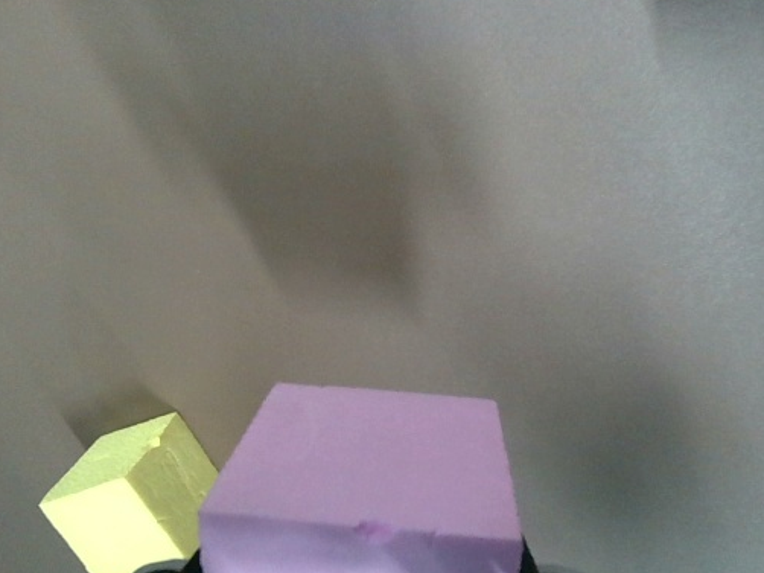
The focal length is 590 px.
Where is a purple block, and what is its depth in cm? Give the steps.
Position in the image: (359, 524)
Edge pixels: (201, 534), (519, 534)
Size in pixels = 519 - 201 = 318 px
Actual size ≈ 6.0 cm
Distance = focal length * actual size / size in pixels = 590 * 6.0 / 318 = 11.1 cm
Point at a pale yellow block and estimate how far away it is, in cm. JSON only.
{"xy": [122, 508], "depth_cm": 29.3}
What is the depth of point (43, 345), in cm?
32.9
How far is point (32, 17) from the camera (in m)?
0.250
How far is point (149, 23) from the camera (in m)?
0.242
